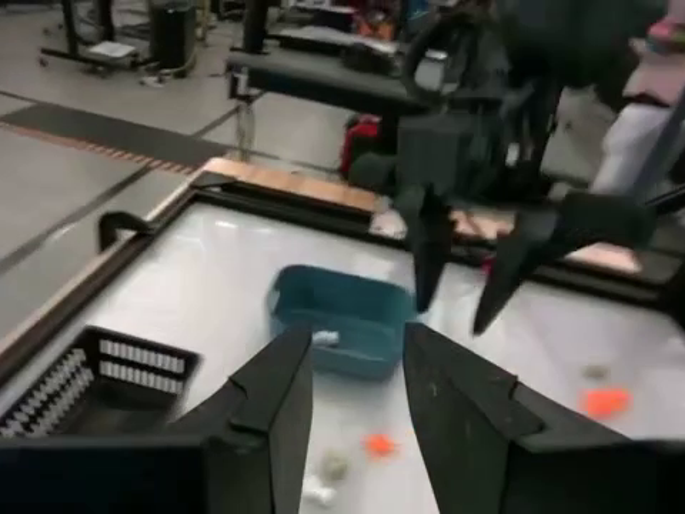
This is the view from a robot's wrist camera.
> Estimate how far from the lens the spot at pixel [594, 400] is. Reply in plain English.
About 502 mm.
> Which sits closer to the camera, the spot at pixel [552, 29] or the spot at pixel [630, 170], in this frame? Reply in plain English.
Going with the spot at pixel [552, 29].
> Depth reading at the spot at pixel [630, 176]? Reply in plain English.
That's 3114 mm.
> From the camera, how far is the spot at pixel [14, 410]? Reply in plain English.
Depth: 323 mm.
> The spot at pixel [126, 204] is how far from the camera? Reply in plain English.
Roughly 2243 mm from the viewpoint.
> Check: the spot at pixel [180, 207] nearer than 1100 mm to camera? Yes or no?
Yes
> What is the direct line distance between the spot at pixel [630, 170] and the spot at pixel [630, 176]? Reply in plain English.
It comes to 37 mm.
